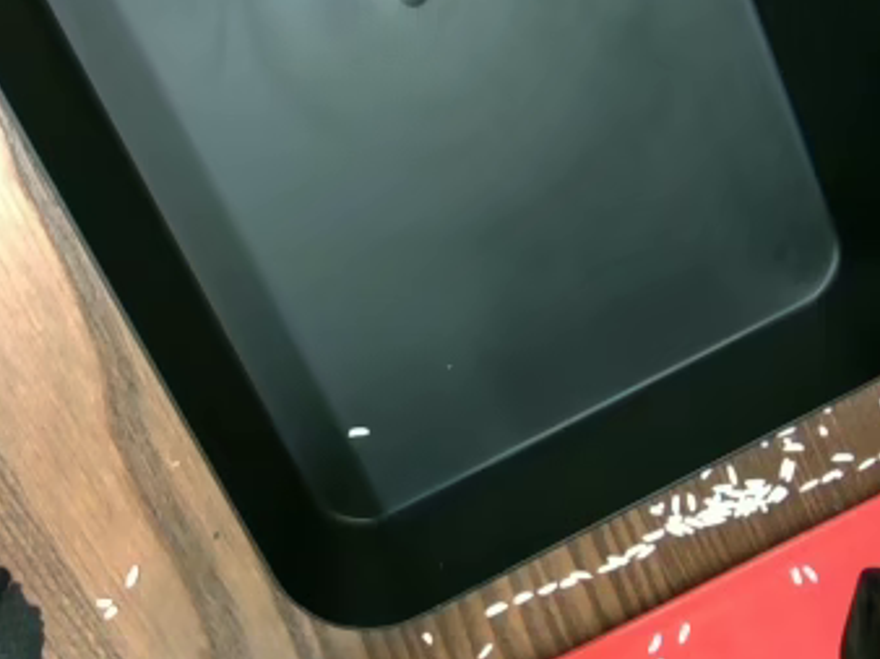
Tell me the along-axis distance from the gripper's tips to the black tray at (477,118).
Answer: 15.1 centimeters.
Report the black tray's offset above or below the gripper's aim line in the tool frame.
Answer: Up by 2.1 centimeters.
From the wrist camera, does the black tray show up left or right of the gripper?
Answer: Right.
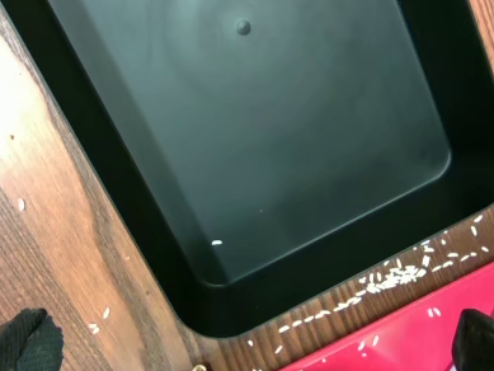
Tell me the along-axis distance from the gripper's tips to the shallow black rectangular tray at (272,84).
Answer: 15.2 centimeters.
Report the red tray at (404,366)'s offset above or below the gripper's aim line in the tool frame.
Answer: Down by 14.7 centimeters.
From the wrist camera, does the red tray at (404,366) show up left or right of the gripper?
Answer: Right.
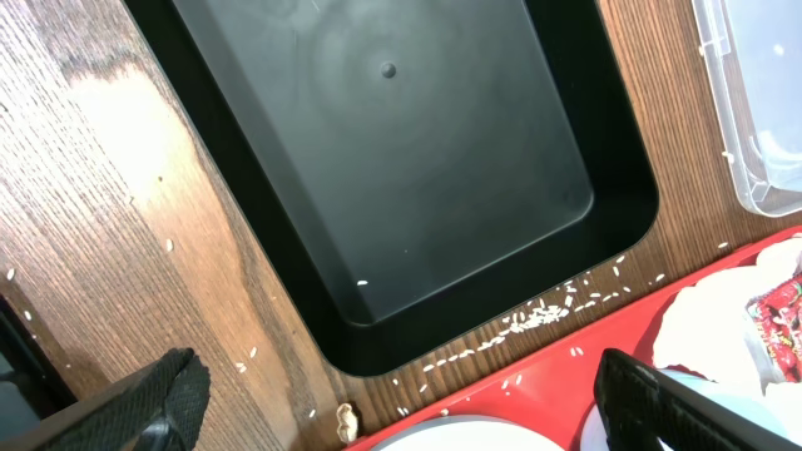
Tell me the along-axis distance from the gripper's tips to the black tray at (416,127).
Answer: 15.2 centimeters.
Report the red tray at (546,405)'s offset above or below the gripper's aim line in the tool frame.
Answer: Down by 14.7 centimeters.
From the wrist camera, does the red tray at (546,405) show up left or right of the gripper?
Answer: Right.
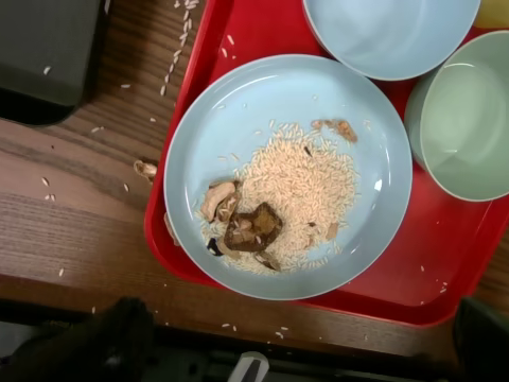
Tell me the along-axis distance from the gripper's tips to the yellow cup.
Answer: 19.5 centimeters.
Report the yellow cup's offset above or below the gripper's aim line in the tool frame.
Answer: Up by 7.5 centimeters.
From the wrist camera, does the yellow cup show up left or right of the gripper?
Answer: Right.
